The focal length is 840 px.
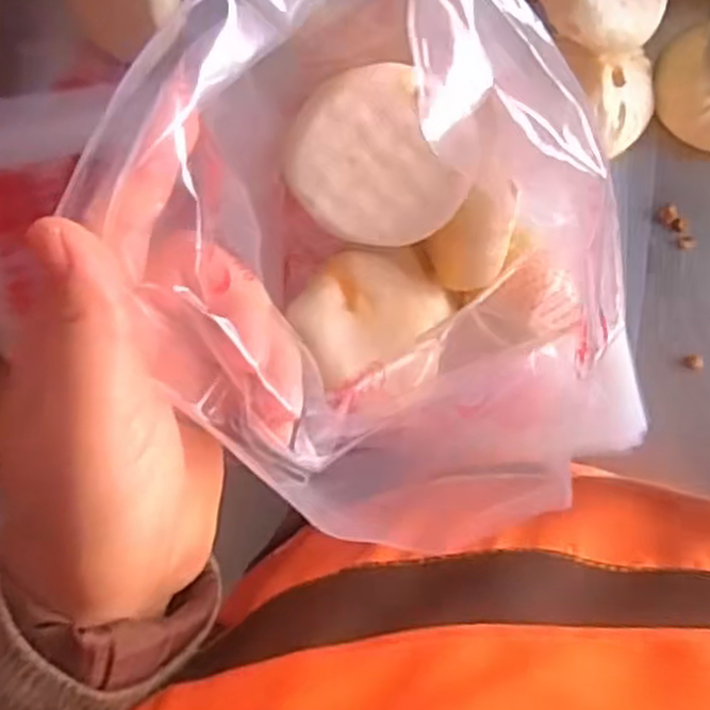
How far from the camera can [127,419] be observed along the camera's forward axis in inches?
8.22

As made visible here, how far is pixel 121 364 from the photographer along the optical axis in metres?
0.21

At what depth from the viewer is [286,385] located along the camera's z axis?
0.25 m

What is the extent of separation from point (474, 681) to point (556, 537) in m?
0.07

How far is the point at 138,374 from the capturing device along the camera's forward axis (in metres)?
0.21

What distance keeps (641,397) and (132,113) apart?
0.34m

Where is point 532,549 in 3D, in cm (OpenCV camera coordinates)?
(5.5, 5.7, 25.5)

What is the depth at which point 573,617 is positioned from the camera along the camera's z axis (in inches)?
8.56

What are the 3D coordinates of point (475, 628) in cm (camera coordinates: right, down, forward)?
(3.2, 6.7, 21.8)

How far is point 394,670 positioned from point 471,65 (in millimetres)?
153

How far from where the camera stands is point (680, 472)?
0.46m

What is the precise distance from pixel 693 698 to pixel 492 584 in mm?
62

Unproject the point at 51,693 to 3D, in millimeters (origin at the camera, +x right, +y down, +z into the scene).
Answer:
(-68, 76, 214)

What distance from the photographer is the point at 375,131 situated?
0.32 m

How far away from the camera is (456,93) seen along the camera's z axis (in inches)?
8.42

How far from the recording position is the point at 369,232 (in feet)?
1.11
